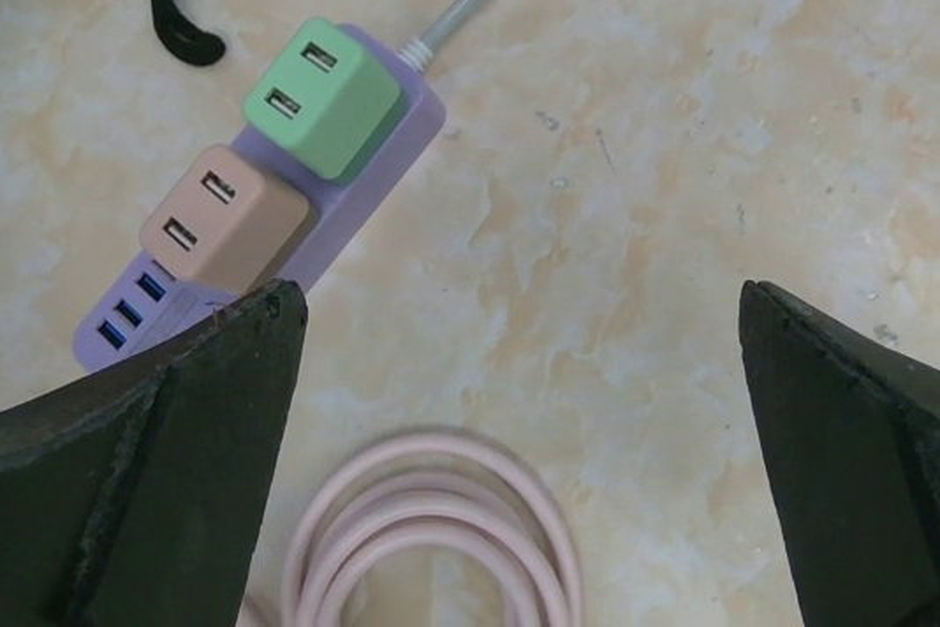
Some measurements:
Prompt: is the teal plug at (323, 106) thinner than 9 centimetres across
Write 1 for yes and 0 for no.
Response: 1

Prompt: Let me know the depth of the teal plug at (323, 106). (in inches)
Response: approx. 9.0 inches

